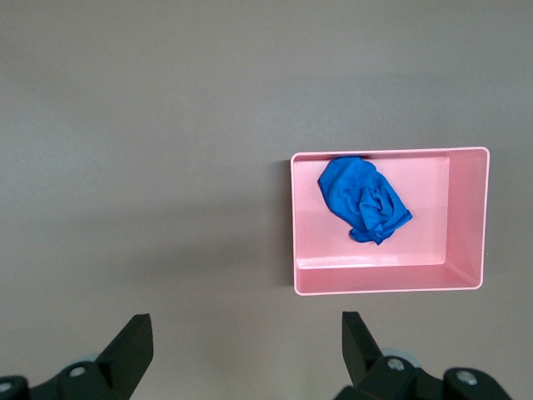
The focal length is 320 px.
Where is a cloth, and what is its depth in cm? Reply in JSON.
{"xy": [358, 193], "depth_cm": 58.9}
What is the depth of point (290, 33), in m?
0.581
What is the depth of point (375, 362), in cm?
11.0
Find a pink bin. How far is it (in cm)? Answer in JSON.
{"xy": [434, 253], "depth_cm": 63.6}
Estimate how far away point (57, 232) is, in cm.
63.8
